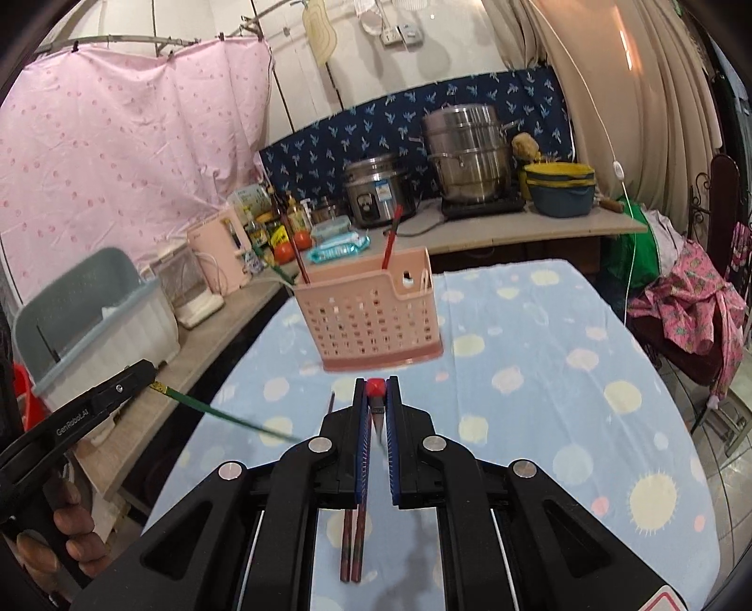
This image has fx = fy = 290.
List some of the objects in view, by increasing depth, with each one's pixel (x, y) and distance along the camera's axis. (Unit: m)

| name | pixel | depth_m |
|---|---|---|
| brown wooden chopstick | [358, 550] | 0.202 |
| brown wooden chopstick | [346, 547] | 0.207 |
| pink plastic basket | [358, 315] | 0.383 |
| blue wet wipes pack | [350, 243] | 0.848 |
| silver rice cooker | [374, 187] | 0.957 |
| red tomato | [284, 253] | 0.986 |
| red tomato | [302, 239] | 1.061 |

